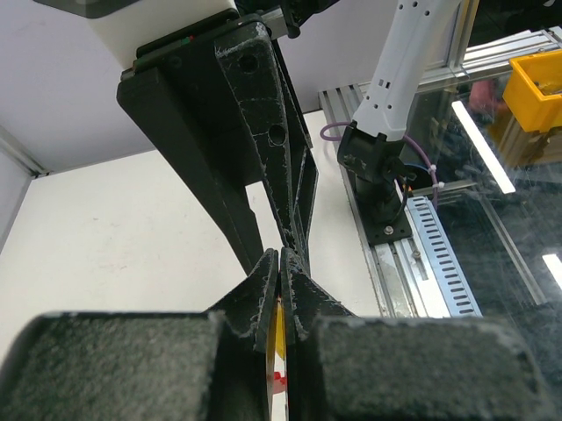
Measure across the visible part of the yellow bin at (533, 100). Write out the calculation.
True size ≈ 13.2 cm
Edge pixels: (532, 54), (532, 131)
Size in pixels = 131 − 54 = 77 px
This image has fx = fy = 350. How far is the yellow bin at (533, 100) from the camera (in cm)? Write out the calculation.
Depth = focal length × true size / size in pixels = 350 × 13.2 / 77 = 60.0 cm
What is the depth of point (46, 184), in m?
0.79
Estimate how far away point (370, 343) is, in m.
0.03
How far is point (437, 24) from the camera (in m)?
0.38
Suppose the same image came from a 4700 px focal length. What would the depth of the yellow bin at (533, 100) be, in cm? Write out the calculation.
Depth = focal length × true size / size in pixels = 4700 × 13.2 / 77 = 805.7 cm
